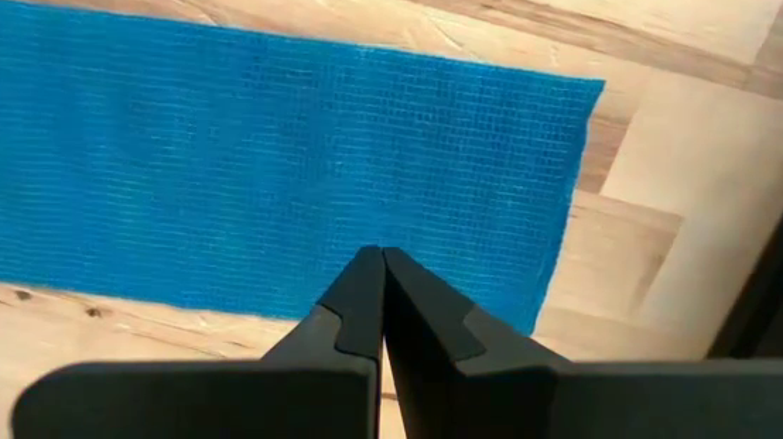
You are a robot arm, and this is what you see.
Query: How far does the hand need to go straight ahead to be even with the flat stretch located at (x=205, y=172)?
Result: 0.053m.
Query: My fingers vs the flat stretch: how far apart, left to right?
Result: 0.057m to the left.
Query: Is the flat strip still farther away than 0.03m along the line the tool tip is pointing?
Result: Yes.
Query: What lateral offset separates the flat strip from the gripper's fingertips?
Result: 0.003m to the left.
